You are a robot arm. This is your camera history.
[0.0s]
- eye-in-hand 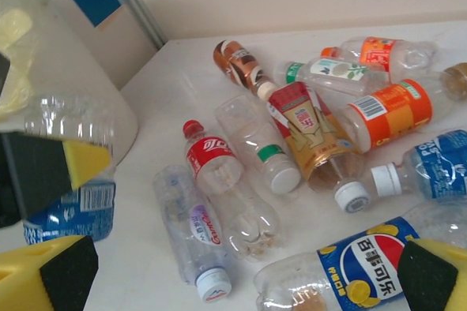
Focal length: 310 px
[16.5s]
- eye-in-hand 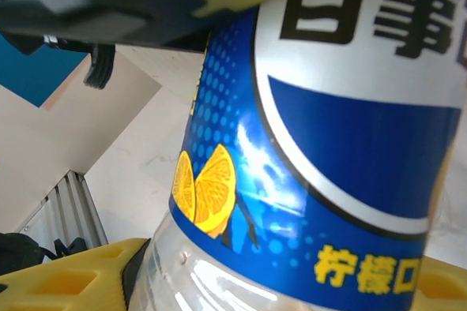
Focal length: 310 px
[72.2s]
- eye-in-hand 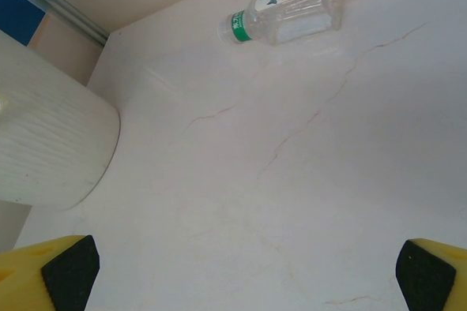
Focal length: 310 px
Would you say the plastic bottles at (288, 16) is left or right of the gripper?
right

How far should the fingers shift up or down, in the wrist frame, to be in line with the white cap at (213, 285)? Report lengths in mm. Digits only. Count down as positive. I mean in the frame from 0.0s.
+182

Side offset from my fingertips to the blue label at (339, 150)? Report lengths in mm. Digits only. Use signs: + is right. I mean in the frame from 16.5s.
+15

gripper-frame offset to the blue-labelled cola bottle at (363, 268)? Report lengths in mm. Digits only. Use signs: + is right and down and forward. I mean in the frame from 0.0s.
(+90, +121, +99)

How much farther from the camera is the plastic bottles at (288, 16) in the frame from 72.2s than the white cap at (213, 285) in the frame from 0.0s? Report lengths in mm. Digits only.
72

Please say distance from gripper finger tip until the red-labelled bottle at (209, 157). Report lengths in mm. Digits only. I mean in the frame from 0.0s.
290

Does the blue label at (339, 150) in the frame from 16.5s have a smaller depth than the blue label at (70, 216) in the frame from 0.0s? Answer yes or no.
yes

